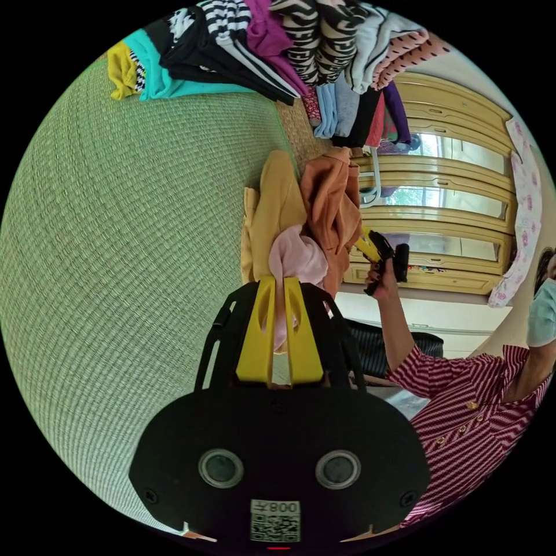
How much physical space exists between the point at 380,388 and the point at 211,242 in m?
1.027

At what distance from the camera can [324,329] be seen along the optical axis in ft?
0.264

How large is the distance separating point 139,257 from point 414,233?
4.783 feet

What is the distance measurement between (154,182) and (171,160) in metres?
0.032

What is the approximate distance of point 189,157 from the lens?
129mm

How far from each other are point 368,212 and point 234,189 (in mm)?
1183

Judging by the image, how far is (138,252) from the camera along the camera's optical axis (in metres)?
0.109

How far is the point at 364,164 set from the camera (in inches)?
30.12

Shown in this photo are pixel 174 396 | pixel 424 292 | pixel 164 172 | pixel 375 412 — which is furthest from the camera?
pixel 424 292

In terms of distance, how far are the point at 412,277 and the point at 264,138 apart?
1526mm

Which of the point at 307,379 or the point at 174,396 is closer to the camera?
the point at 307,379

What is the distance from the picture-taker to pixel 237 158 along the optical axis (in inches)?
7.20

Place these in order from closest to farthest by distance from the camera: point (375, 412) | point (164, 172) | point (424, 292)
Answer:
point (375, 412), point (164, 172), point (424, 292)

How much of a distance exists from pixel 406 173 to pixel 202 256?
4.087 feet

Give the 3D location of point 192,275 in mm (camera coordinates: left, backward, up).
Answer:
(94, -159, 8)

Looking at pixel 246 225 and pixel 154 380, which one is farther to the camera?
pixel 246 225

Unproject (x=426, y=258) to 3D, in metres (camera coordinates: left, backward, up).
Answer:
(-1.113, -0.943, 0.189)

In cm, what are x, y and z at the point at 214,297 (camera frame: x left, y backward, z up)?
(8.0, -18.4, -1.7)

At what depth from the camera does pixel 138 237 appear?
0.351 ft

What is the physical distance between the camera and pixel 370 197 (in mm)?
896

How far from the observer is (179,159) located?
0.397 ft

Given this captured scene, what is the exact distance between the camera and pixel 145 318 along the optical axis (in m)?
0.117
